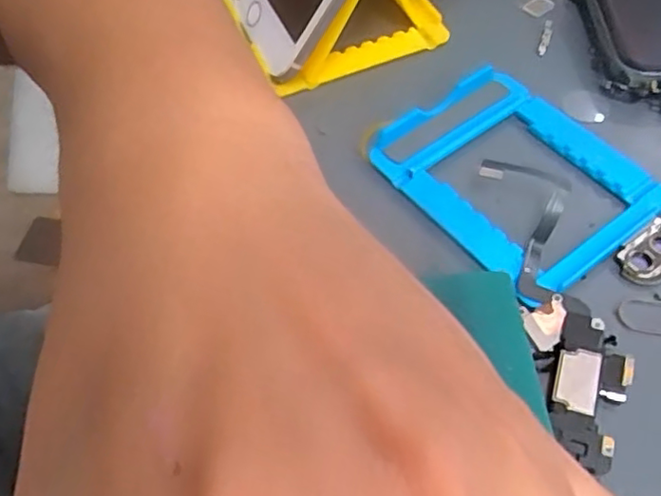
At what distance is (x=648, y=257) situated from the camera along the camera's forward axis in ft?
0.682

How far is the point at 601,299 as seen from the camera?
201 millimetres

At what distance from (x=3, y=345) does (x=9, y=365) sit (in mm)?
18

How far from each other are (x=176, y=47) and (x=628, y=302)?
154 millimetres

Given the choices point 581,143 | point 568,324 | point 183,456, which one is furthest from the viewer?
point 581,143

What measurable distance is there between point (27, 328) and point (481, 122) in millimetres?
367

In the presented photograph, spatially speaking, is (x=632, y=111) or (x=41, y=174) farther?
(x=41, y=174)

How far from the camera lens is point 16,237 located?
3.538ft

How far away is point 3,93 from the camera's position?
1.143 meters

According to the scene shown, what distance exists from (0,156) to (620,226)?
3.981 feet

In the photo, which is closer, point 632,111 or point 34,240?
point 632,111

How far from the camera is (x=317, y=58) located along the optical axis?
0.830 feet

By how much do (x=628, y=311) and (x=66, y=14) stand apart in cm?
19.3

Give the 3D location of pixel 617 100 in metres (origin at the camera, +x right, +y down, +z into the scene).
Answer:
(0.111, -0.057, 0.247)

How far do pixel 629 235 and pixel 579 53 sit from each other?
94mm

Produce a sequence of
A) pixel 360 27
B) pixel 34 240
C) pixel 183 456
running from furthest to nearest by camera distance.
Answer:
pixel 34 240
pixel 360 27
pixel 183 456

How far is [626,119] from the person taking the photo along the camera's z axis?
0.241 metres

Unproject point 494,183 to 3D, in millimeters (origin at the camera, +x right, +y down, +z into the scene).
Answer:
(58, -23, 226)

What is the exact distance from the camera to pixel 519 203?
228 millimetres

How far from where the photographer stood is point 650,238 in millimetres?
210

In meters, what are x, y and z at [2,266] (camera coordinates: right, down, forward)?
(-0.557, 0.031, 1.071)

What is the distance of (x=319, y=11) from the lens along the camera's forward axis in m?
0.228

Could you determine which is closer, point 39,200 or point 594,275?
point 594,275
